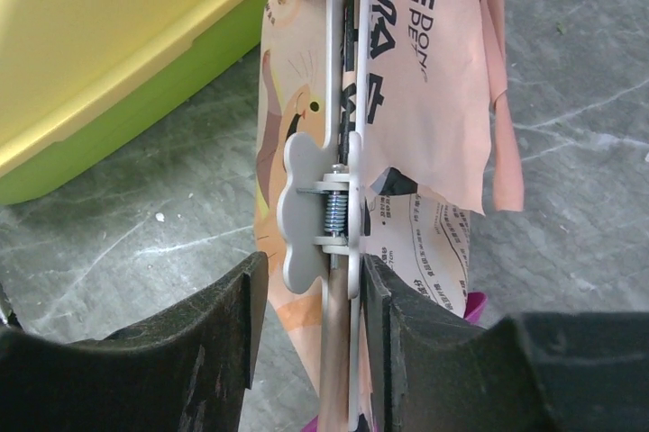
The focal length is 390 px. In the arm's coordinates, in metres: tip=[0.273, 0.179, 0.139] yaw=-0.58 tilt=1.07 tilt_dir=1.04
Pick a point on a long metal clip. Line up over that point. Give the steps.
Long metal clip: pixel (338, 207)
Where the gripper would land: (314, 263)
Gap right in the picture ≈ 0.010 m
Gap up in the picture ≈ 0.017 m
Picture right, in the arm's axes = (cos(yaw), sin(yaw)) = (cos(-0.58), sin(-0.58)) = (0.836, -0.548)
Picture up, in the arm's axes = (-sin(yaw), cos(yaw)) = (0.548, 0.836)
Move = gap right × picture right + gap up × picture up = 0.010 × (0.836, -0.548) + 0.017 × (0.548, 0.836) = (0.018, 0.009) m
New position = tip + move = (0.273, 0.179) + (0.018, 0.009) = (0.291, 0.188) m
Length of the move = √(0.018² + 0.009²) = 0.02012 m
Lined up before the move (within 0.02 m)? 0.02012 ≥ 0.02, so no
